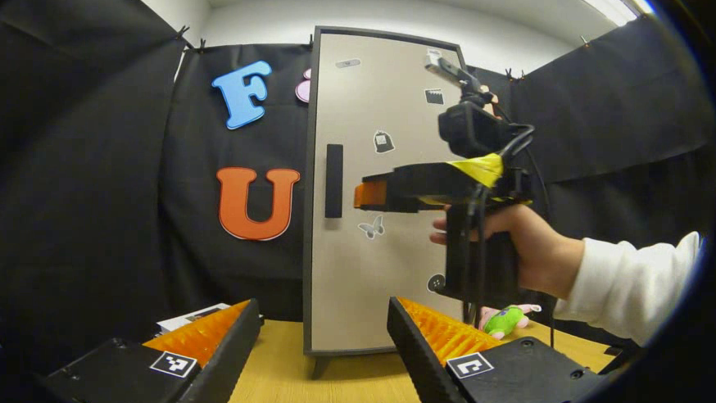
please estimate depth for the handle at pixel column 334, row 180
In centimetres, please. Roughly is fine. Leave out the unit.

46

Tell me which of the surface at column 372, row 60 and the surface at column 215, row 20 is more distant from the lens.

surface at column 215, row 20

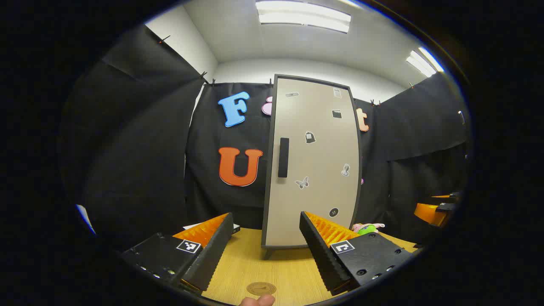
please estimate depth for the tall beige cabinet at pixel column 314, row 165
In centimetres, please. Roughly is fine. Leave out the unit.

46

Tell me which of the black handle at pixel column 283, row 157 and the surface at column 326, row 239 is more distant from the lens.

black handle at pixel column 283, row 157

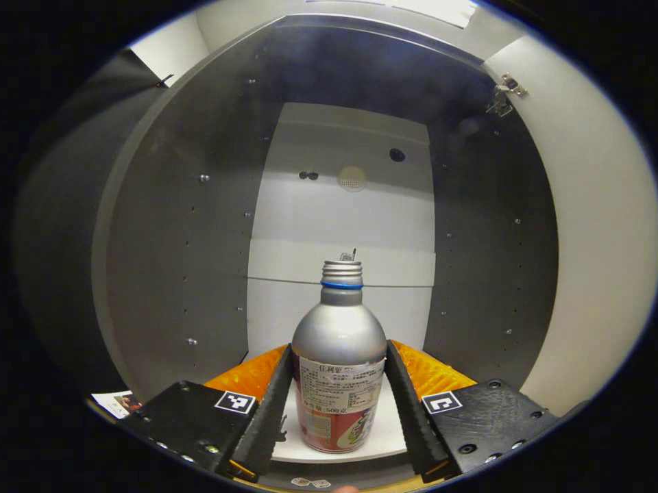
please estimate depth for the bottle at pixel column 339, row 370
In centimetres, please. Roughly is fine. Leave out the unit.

9

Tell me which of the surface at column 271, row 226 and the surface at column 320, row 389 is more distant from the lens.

surface at column 271, row 226

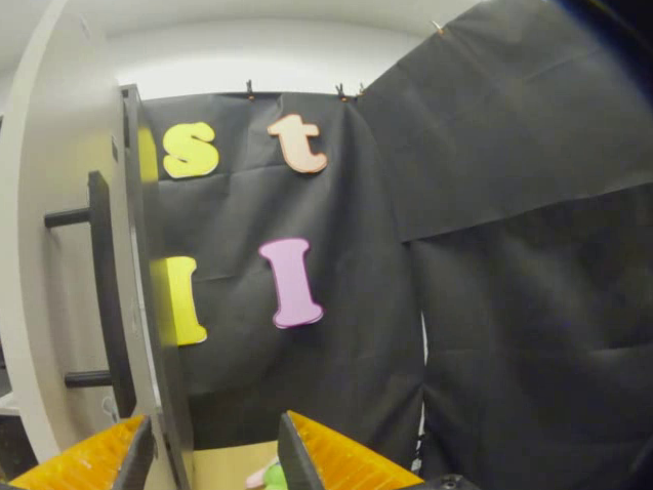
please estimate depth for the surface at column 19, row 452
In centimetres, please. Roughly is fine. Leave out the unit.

28

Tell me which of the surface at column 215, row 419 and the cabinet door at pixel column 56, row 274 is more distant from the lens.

surface at column 215, row 419

